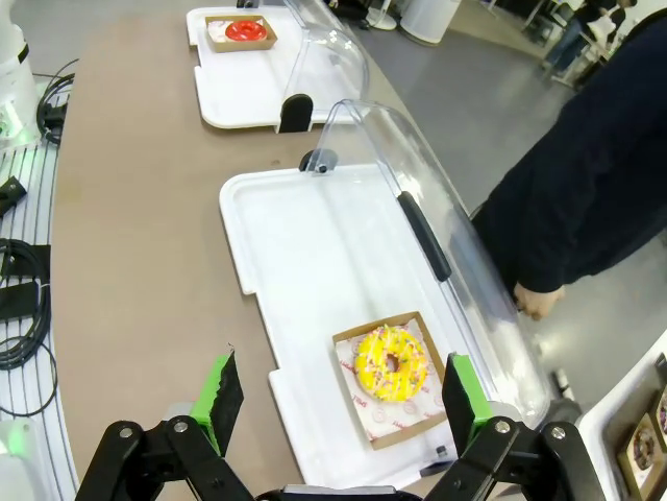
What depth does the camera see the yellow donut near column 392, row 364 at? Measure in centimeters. 44.6
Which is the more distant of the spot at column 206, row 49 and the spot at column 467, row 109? spot at column 467, row 109
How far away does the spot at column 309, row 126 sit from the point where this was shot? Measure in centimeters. 63.0
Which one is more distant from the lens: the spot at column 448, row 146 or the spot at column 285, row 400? spot at column 448, row 146
